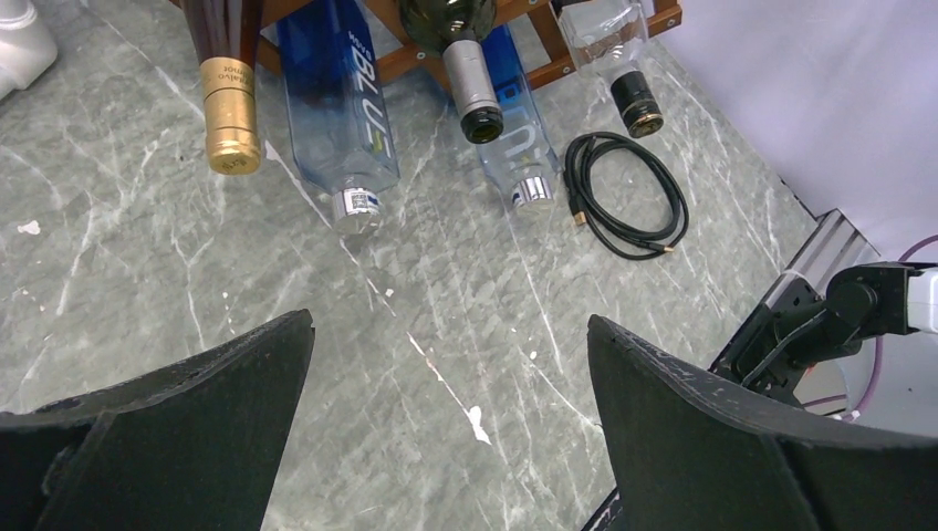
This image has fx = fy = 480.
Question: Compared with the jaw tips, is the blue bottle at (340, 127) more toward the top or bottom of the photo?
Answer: top

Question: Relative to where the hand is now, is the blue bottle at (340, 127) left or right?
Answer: left

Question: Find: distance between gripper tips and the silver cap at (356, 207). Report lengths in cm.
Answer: 21.0

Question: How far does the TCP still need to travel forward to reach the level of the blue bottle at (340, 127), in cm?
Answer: 21.2

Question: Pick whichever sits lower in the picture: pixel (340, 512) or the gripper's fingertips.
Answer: pixel (340, 512)

